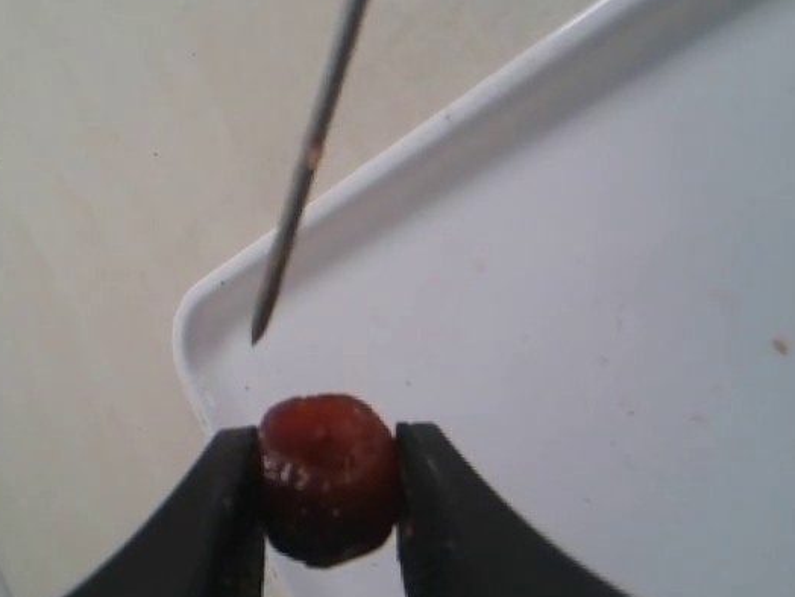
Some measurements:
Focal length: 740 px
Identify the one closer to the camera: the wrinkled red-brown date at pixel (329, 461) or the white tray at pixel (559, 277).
Pretty sure it's the wrinkled red-brown date.
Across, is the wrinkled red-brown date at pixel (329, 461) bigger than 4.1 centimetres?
nope
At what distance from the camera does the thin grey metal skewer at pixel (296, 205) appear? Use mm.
Estimated at 247 millimetres.
